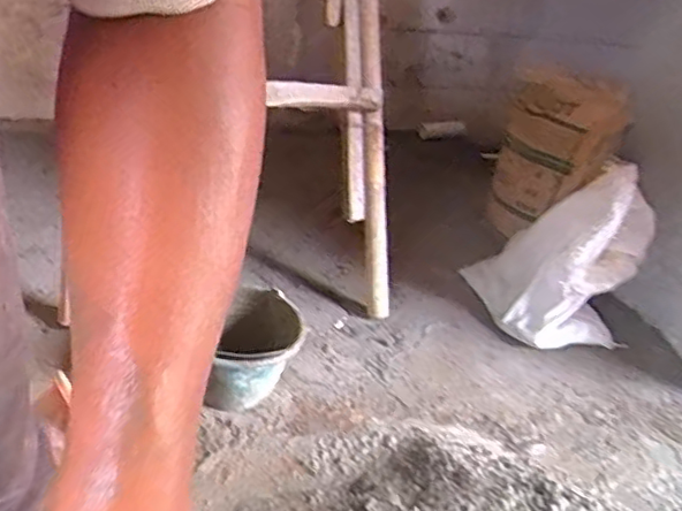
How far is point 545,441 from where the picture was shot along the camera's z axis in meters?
1.201

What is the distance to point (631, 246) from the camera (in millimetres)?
1288

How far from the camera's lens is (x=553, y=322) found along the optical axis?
1.391 meters

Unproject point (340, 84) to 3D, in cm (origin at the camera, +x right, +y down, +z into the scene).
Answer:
(-0.1, -35.1, 137.9)

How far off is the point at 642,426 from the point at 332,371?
589 millimetres

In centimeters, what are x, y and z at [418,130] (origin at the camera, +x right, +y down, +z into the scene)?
(25.9, -41.7, 224.1)

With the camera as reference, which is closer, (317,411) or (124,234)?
(124,234)

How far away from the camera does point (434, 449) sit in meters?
1.126

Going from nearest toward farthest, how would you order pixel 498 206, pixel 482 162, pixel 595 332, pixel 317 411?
pixel 317 411, pixel 595 332, pixel 498 206, pixel 482 162

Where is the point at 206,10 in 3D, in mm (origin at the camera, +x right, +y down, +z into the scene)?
(-51, -92, 253)

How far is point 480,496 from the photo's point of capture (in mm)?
992

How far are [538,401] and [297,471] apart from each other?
48.4 cm

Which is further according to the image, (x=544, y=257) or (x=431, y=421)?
(x=544, y=257)

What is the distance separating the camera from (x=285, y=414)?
1229mm

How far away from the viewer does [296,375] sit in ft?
4.289

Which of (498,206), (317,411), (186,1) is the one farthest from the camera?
(498,206)

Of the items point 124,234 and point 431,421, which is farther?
point 431,421

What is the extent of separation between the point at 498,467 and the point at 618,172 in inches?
23.11

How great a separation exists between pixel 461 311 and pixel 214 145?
1.332 meters

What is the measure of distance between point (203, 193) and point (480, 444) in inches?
41.31

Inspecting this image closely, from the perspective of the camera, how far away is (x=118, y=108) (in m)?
0.253

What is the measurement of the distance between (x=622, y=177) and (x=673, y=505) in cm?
57.2

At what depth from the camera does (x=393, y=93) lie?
7.197 ft
